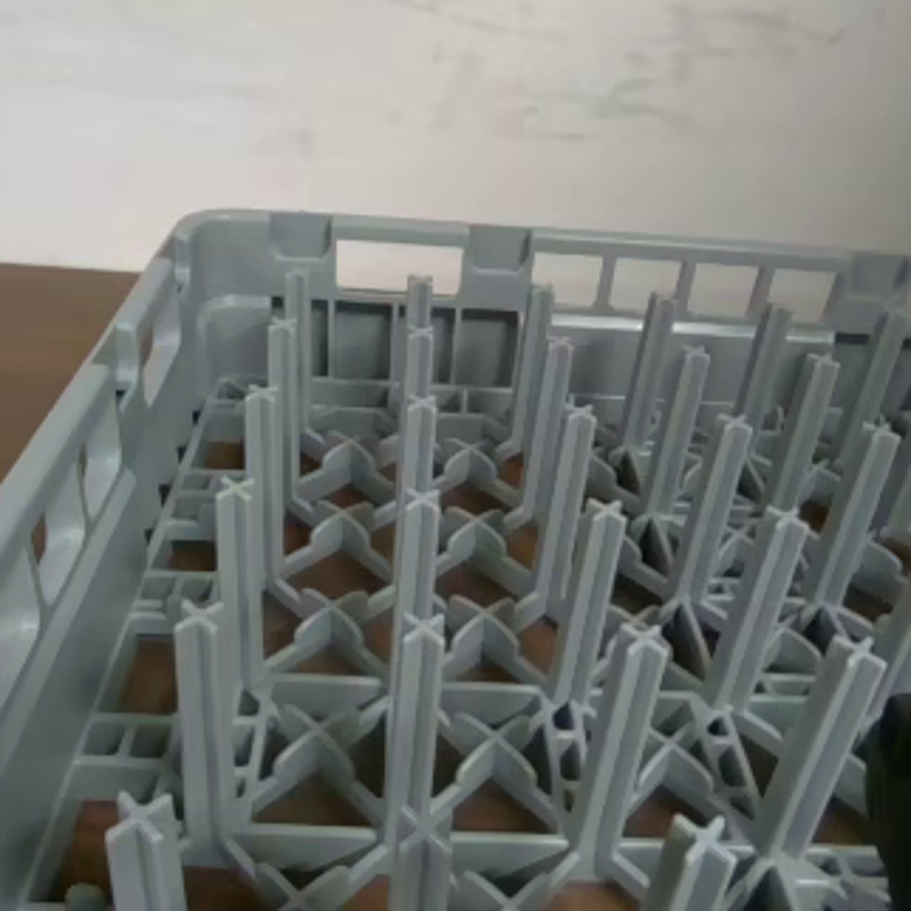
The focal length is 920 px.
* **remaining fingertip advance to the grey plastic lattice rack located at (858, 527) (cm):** 22.2
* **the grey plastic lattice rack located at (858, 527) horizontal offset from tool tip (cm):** right: 16.1
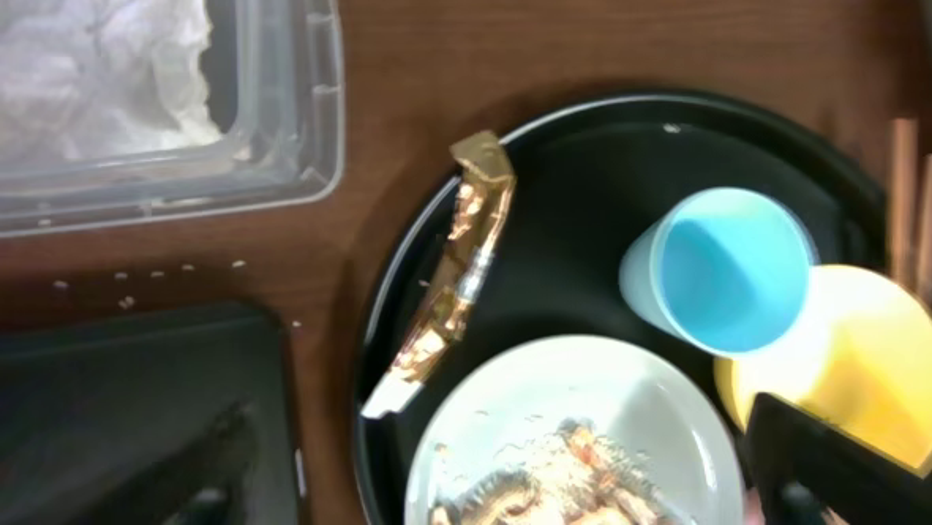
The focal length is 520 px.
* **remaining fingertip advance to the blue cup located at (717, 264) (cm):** 18.5
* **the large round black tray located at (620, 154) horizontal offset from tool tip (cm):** right: 7.1
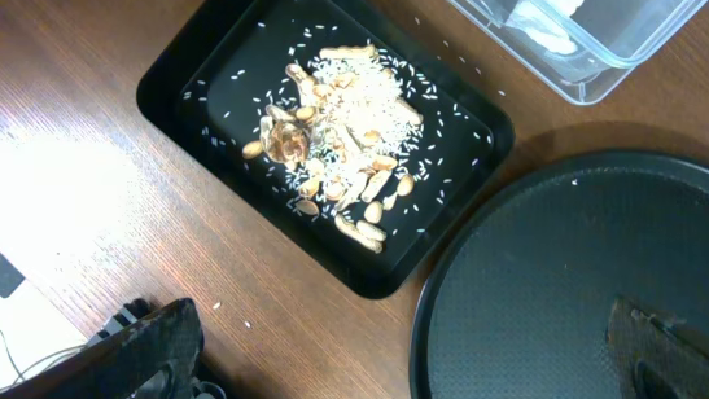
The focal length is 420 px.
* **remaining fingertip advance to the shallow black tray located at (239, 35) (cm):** 32.4
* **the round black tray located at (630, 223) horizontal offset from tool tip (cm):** right: 19.6
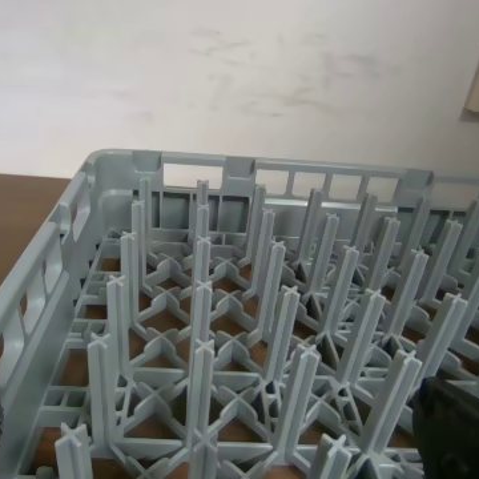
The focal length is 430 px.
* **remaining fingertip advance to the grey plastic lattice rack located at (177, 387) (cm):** 14.8
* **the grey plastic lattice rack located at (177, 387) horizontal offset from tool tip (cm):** left: 1.9
